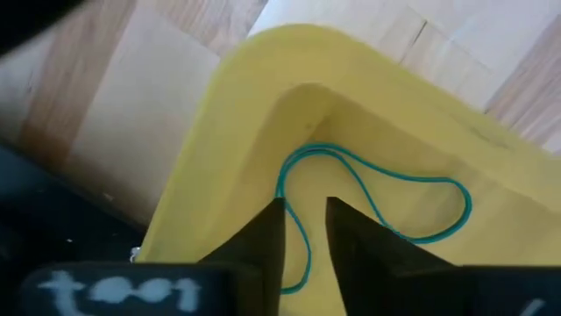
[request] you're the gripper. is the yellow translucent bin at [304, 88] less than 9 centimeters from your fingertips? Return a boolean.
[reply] True
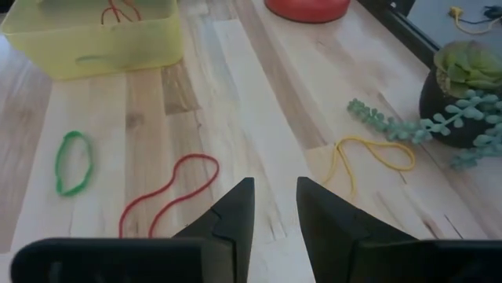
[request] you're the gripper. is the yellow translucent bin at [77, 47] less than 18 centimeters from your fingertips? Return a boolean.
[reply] False
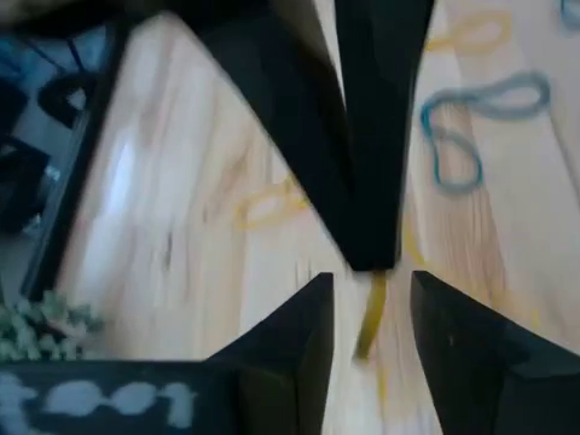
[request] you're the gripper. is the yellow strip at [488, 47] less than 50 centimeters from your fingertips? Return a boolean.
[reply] True
